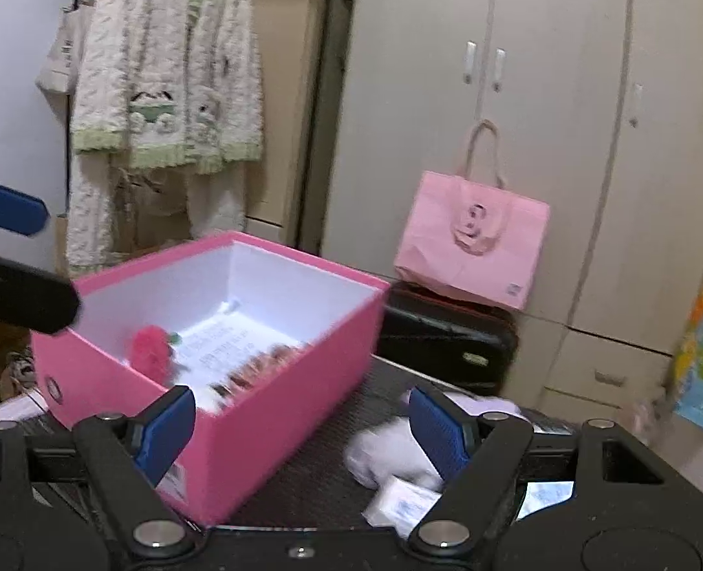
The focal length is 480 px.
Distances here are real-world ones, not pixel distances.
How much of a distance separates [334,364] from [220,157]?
3.389ft

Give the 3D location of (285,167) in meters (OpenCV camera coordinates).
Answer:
(-0.195, -0.358, 1.421)

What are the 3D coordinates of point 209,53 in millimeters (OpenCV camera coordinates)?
(-366, -623, 1142)

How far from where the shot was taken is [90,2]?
1.172 m

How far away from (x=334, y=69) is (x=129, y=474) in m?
1.520

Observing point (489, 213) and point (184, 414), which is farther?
point (489, 213)

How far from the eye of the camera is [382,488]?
359mm

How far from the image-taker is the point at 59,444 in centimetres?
7.8

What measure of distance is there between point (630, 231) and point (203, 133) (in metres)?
1.134

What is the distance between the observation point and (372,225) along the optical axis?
1270 millimetres

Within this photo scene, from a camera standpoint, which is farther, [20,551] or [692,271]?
[692,271]

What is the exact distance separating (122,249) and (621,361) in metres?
1.641

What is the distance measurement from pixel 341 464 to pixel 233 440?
0.139 m

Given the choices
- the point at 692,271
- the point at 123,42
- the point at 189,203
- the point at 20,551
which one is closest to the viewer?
the point at 20,551

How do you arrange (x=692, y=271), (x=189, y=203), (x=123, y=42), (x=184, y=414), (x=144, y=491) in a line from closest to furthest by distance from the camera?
(x=144, y=491), (x=184, y=414), (x=123, y=42), (x=692, y=271), (x=189, y=203)

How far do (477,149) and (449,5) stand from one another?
373mm

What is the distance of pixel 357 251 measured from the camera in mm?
1304

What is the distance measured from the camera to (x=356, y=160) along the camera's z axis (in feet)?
4.045

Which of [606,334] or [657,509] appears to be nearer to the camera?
[657,509]

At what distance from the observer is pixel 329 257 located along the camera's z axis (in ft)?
4.390

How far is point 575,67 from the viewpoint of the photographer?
3.251 ft

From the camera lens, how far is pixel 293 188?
1.434 meters

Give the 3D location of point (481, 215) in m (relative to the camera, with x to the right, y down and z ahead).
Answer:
(0.302, -0.160, 1.083)
